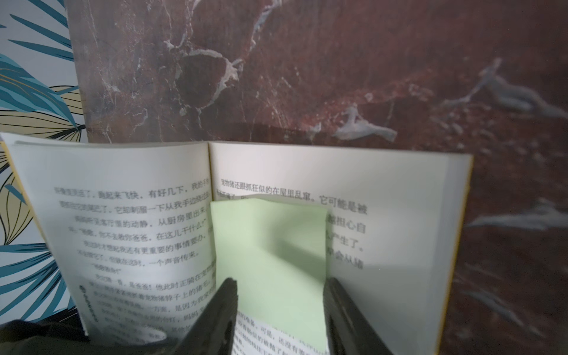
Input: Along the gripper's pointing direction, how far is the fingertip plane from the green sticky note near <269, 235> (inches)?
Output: roughly 0.8 inches
